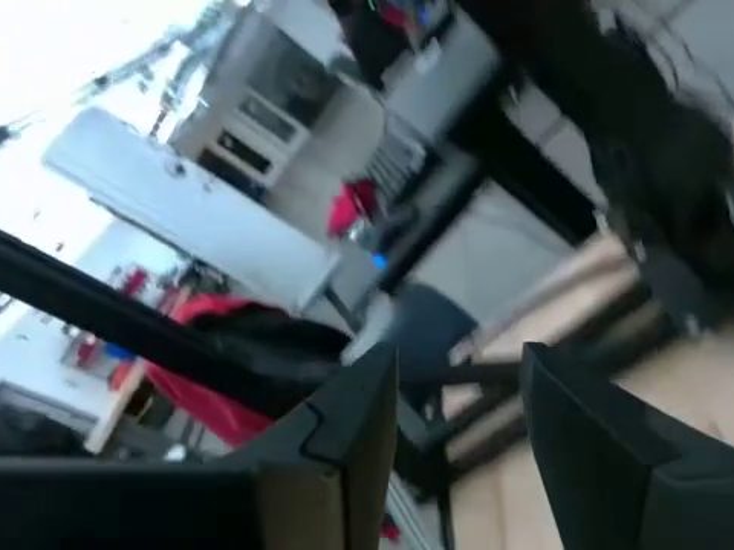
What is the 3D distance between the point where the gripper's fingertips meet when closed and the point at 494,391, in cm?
46.5

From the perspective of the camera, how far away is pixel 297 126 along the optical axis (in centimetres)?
554.8

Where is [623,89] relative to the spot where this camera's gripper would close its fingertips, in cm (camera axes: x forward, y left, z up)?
(18.8, -13.9, 13.5)

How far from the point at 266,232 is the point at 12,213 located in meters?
1.945

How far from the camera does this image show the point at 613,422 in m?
0.065

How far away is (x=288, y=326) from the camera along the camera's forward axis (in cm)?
150.5

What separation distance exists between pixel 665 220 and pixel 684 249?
4.3 centimetres

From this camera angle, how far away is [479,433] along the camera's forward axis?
530 mm

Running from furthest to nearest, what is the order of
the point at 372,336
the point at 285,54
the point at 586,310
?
the point at 285,54 > the point at 372,336 > the point at 586,310

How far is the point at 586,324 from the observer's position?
1.581ft

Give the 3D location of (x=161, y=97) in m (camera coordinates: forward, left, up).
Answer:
(4.818, 1.906, 1.665)

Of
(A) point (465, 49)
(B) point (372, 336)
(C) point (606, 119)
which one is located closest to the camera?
(C) point (606, 119)

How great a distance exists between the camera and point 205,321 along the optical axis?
4.498ft

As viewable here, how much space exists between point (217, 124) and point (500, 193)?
5007mm

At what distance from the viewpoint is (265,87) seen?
5442mm

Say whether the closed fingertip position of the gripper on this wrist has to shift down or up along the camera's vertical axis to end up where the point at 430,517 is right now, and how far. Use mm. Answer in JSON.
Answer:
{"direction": "down", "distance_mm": 232}

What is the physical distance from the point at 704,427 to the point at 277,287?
4.233 metres

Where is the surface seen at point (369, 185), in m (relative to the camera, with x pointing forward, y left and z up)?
(1.140, -0.008, 0.204)

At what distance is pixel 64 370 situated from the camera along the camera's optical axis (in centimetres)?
472.5

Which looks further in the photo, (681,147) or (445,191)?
(445,191)

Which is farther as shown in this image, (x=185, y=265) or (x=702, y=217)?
(x=185, y=265)

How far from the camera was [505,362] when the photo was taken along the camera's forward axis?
0.447 meters

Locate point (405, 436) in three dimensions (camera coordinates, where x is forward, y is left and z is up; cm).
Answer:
(52.4, -4.2, -17.1)

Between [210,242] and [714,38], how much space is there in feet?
12.153

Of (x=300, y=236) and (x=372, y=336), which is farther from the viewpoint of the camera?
(x=300, y=236)

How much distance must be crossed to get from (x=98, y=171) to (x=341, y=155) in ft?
7.744

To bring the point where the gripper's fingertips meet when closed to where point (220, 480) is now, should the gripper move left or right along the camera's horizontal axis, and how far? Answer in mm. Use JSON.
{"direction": "left", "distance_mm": 31}
